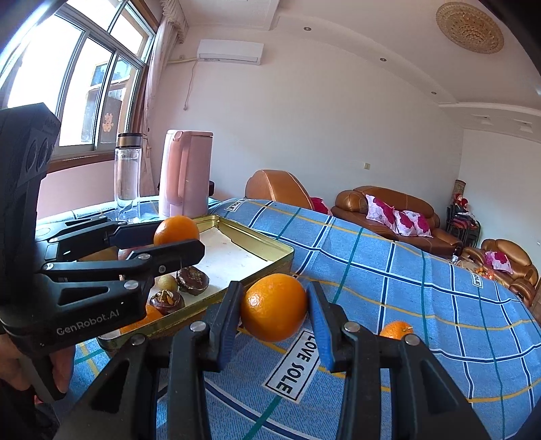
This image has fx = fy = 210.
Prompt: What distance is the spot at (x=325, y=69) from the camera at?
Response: approx. 2.058 metres

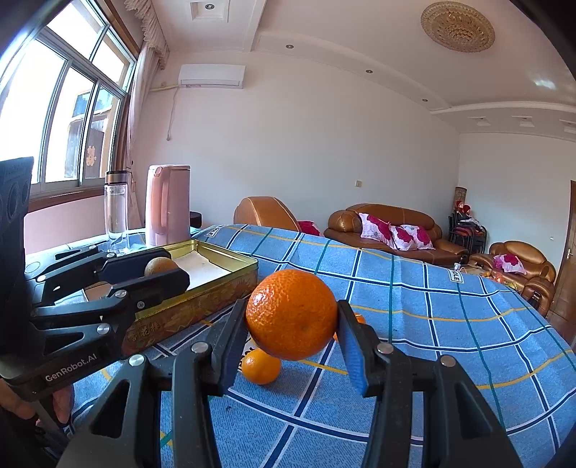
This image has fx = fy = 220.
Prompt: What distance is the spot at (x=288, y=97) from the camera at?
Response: approx. 2.306 metres

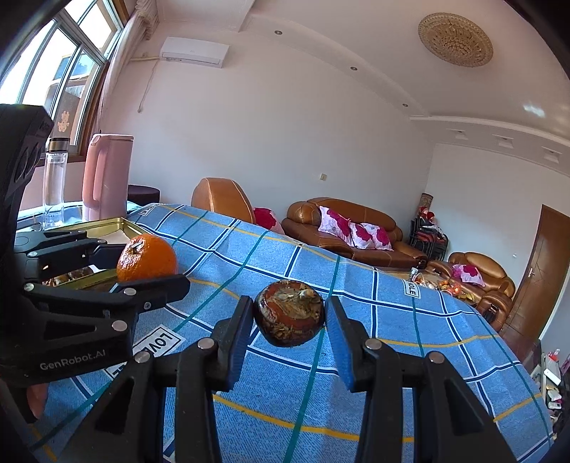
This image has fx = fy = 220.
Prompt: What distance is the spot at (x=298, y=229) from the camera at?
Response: approx. 2.433 metres

